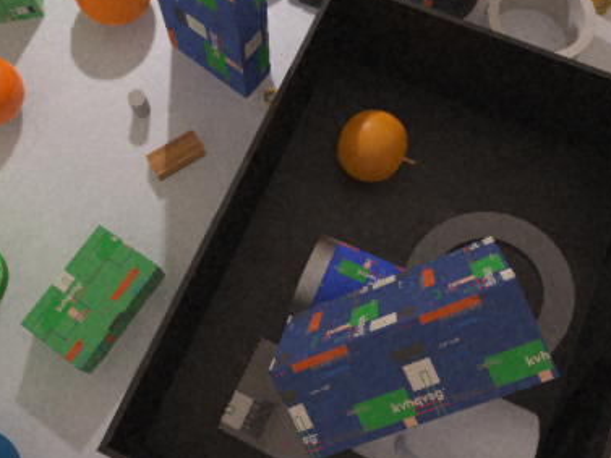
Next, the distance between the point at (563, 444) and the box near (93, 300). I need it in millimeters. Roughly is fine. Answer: 376 millimeters
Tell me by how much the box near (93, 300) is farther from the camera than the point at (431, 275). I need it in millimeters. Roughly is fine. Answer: 120 millimeters
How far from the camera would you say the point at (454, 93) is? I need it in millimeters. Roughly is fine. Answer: 659 millimeters
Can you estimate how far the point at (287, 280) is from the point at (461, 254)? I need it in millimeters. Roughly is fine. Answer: 189 millimeters
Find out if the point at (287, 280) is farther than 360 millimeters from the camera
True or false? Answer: True
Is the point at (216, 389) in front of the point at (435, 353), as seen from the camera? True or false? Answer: False
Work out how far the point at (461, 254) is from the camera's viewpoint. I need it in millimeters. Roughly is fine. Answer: 476 millimeters
